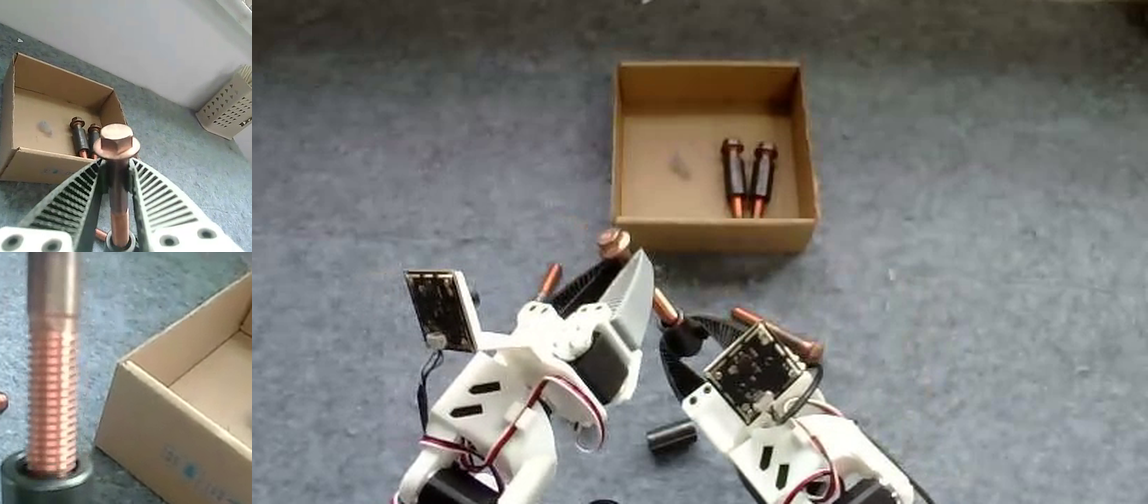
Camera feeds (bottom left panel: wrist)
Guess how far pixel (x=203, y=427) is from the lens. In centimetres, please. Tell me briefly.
20.4 cm, roughly.
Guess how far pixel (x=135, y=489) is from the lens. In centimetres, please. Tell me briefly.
24.2 cm, roughly.
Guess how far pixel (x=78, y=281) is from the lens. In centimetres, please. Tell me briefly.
10.0 cm, roughly.
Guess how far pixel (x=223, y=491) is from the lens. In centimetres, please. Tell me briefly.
21.3 cm, roughly.
